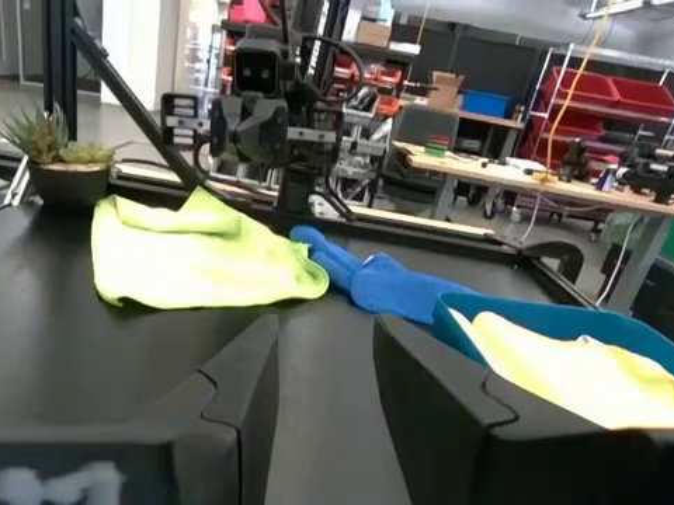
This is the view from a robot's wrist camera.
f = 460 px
How far forward, along the gripper's axis, is the blue cloth at <389, 289> from the tips of the jaws? In centimetres, please.
Around 33.5 cm forward.
How far away does the lime green towel at <197, 257> sit from the point where this was shot? In centimetres, please.
50.5 cm.
how far do I still have to push forward to be even with the teal bin at <562, 321>
In centimetres, please.
Approx. 23.7 cm.
Where's the blue cloth at <389, 289> relative to the claw, left or right?
From what I can see, right.
